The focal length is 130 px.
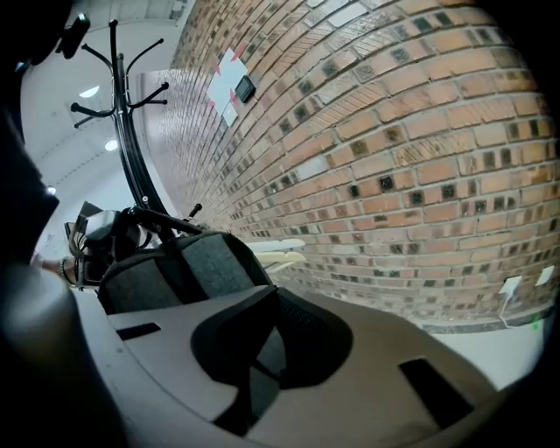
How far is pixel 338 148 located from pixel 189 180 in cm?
164.1

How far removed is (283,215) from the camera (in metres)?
0.633

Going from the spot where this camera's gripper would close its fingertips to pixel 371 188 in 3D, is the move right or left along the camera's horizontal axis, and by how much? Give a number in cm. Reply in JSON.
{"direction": "right", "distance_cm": 27.1}

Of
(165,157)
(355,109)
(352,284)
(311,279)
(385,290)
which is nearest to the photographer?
(355,109)

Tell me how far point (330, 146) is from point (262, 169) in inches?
12.42

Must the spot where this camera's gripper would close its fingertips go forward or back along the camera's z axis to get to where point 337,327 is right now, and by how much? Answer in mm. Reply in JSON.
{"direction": "back", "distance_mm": 53}

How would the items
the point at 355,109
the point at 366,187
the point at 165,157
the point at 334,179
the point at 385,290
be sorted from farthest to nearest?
the point at 165,157, the point at 385,290, the point at 334,179, the point at 366,187, the point at 355,109

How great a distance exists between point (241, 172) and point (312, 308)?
71.2cm

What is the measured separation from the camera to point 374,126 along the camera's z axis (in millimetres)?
241

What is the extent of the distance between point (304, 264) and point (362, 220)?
44.0 cm

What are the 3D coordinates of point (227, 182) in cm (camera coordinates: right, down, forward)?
(-33.3, -26.1, 80.3)

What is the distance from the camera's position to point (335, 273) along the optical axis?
0.602m

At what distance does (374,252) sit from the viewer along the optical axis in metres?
0.417

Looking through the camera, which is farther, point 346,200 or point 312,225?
point 312,225

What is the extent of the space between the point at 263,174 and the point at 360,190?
0.399m

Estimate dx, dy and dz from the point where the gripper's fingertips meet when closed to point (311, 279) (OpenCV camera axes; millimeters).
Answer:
(206, 296, 657)

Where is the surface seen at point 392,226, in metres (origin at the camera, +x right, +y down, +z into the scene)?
(0.347, 0.010, 0.334)

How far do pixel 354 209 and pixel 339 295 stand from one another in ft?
1.805

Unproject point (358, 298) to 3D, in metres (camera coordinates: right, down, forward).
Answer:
(0.419, 0.404, 0.585)

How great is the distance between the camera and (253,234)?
0.938 metres

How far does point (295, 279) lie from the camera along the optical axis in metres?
0.898

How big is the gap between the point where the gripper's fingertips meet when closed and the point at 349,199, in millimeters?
388

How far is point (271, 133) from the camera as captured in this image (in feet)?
1.421

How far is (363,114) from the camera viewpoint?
0.789 feet

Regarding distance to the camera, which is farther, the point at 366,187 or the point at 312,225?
the point at 312,225

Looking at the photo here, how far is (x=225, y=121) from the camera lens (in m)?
0.534
